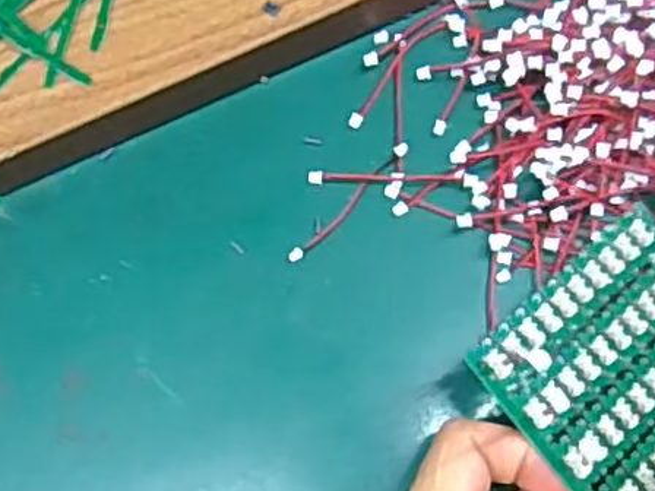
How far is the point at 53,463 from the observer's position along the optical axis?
0.309 m

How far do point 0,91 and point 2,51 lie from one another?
0.050ft

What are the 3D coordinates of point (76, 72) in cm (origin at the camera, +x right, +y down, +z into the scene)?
(-8.7, -6.0, 31.1)

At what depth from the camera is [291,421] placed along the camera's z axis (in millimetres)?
305

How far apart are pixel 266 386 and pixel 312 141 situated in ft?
0.294

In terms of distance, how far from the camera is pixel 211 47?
0.313 metres

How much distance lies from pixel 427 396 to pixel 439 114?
10.0 cm

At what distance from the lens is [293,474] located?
30.1 cm

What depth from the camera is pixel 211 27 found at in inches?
12.41

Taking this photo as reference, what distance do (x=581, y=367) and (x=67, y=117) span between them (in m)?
0.186

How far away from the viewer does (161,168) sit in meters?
0.330

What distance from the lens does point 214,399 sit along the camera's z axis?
1.010 feet

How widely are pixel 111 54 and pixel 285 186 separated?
0.076 m

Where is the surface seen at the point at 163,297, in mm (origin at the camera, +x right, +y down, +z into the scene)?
(-59, 19, 319)

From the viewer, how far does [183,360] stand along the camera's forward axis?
0.312 m

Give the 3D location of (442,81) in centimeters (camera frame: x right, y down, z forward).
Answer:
(4.0, -5.9, 33.2)

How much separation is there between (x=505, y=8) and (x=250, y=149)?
0.348 feet

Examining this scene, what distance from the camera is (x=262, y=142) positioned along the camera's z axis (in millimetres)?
330
